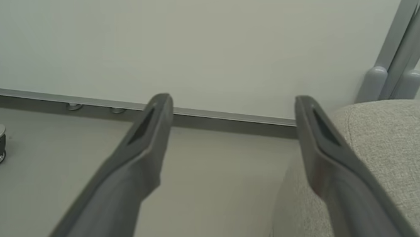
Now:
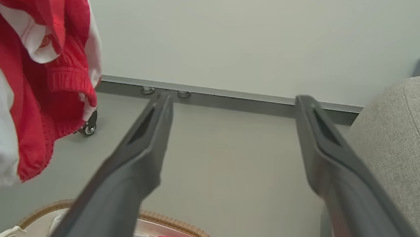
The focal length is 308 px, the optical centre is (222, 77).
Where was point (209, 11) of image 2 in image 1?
[136, 19]
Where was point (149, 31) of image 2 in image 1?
[68, 41]
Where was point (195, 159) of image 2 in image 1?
hidden
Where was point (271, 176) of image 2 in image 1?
[212, 205]
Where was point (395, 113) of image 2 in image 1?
hidden
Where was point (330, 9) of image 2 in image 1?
[273, 18]
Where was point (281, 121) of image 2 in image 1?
[226, 138]
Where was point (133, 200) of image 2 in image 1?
on the gripper
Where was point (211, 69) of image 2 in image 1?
[144, 83]
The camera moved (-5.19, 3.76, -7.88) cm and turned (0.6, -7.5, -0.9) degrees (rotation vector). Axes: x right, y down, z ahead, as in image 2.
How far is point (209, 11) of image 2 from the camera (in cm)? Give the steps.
Same point in image 1: (136, 19)
Lens distortion: small
With the camera's turn undone = (136, 19) rotated by (-0.6, 7.5, 0.9) degrees = (179, 23)
Disparity in x = 179 - 209 = -30 px
Pixels from centre = 179 - 222 = -43 px
Depth = (focal length × move right - pixels from centre × move ahead) / disparity = (308 × (-5.19) - (-43) × (-7.88)) / (-30) = (-1598.52 - 338.84) / (-30) = -1937.36 / (-30) = 64.6 cm
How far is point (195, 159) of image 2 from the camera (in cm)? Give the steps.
Same point in image 1: hidden, so can't triangulate
Estimated depth ≈ 68.7 cm
